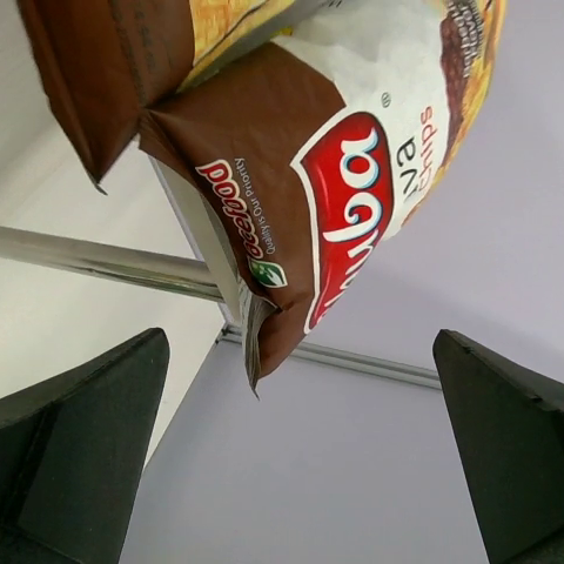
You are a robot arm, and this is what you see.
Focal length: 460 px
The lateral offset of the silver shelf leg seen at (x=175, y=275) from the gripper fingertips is 85 mm left.
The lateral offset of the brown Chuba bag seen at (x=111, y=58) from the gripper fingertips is 49 mm left.
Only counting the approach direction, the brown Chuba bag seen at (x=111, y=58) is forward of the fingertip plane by 38 mm.
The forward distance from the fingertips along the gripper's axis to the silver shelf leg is 113 mm.
